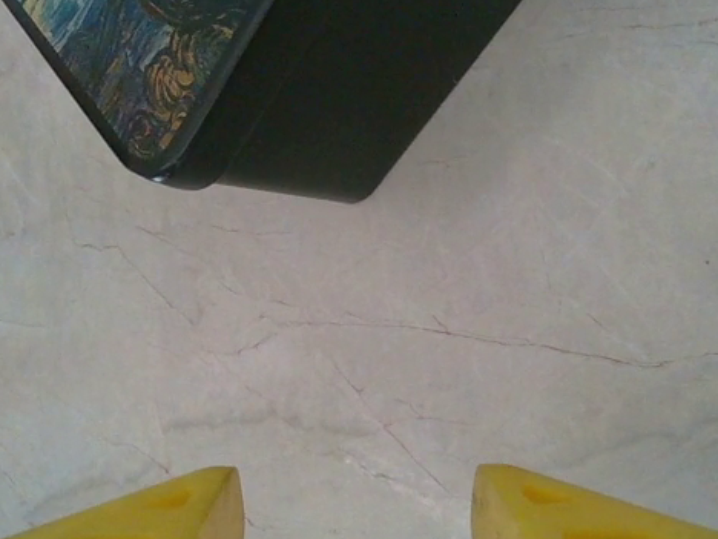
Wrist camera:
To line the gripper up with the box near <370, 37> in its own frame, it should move 0.4 centimeters right and 5.9 centimeters up.
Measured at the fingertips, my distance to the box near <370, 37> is 10.2 centimeters.
